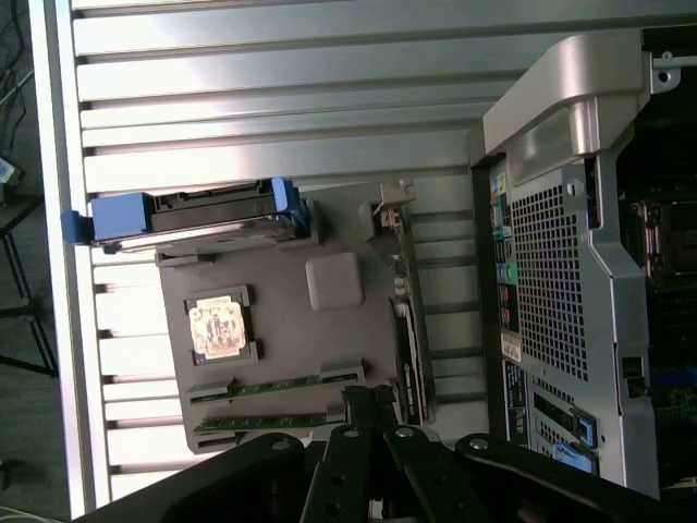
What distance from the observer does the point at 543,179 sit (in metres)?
0.26

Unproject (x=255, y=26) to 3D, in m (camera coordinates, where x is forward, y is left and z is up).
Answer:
(0.374, 0.081, 0.211)

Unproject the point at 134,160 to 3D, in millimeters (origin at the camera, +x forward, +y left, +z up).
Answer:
(374, 187, 93)

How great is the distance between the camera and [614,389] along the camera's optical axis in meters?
0.21

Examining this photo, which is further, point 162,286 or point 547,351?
point 162,286

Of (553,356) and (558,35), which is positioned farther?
(558,35)

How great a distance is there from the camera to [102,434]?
0.37 metres

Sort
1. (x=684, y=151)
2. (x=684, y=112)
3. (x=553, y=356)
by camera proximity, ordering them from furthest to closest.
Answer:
(x=684, y=151)
(x=684, y=112)
(x=553, y=356)

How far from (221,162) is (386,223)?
0.16 metres

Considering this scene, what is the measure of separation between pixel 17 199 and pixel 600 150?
58.65 inches

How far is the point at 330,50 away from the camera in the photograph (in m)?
0.37

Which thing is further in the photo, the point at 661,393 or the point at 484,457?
the point at 661,393

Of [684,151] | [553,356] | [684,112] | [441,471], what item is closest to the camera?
[441,471]

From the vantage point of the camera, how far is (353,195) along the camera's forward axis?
36.6 centimetres

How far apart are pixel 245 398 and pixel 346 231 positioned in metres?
0.16

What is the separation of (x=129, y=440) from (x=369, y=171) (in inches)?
12.49

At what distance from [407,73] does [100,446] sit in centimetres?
42.3

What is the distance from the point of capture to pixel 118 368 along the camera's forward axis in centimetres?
37.4

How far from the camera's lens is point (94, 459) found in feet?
1.22

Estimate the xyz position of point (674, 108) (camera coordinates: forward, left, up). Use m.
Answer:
(0.319, -0.246, 0.119)

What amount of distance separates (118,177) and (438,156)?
0.921 feet

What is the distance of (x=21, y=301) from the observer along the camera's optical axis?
119.5cm

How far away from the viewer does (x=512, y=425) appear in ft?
1.17
